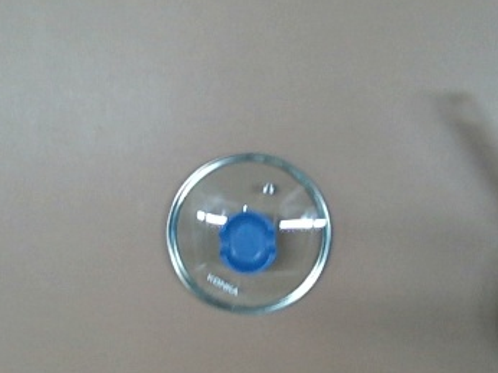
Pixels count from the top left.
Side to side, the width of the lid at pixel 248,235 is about 174 mm.
